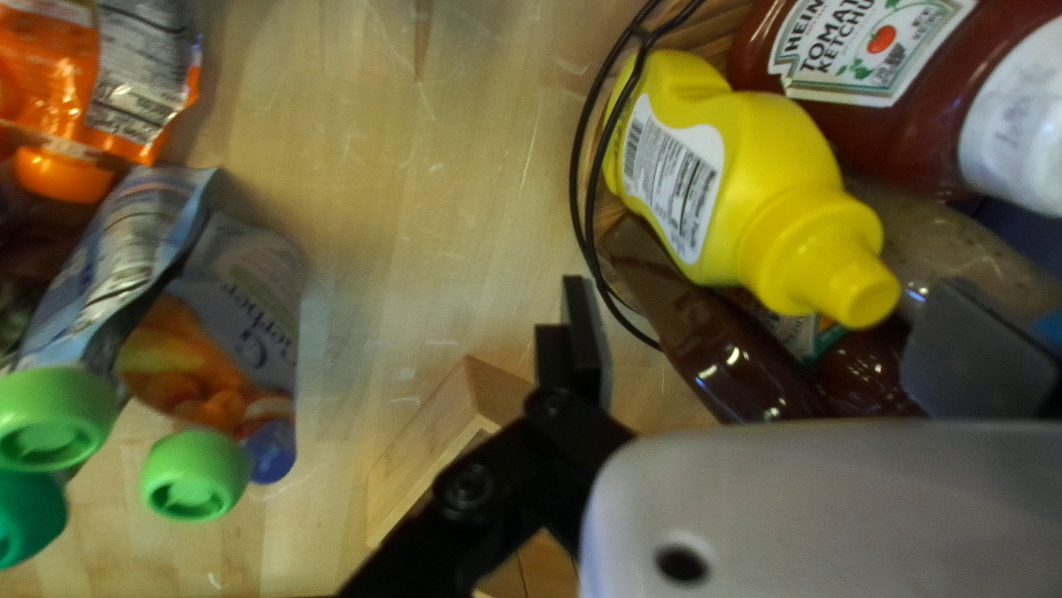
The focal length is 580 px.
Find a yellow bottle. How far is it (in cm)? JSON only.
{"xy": [720, 165], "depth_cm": 19.2}
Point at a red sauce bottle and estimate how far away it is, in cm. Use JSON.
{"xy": [894, 67], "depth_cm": 17.9}
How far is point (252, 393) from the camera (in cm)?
22.7
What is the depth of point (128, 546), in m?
0.403
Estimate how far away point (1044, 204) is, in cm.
15.5
